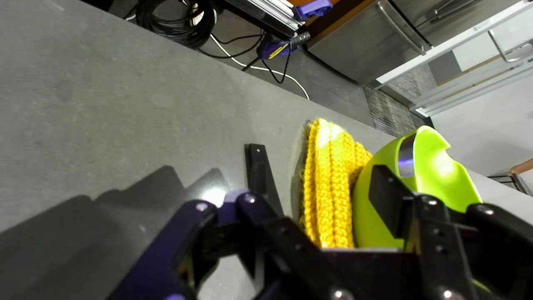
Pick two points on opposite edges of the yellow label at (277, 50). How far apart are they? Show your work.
Actual size ≈ 5.1 cm
Endpoints: (268, 58), (286, 43)
Size in pixels = √((286 − 268)² + (58 − 43)²) = 23 px
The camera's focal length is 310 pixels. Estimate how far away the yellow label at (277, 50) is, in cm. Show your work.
Depth = focal length × actual size / size in pixels = 310 × 5.1 / 23 = 68.7 cm
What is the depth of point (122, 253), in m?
0.164
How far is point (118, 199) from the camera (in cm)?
17.2
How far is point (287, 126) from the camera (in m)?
0.309
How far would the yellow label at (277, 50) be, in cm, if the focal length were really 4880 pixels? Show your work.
Depth = focal length × actual size / size in pixels = 4880 × 5.1 / 23 = 1082.1 cm
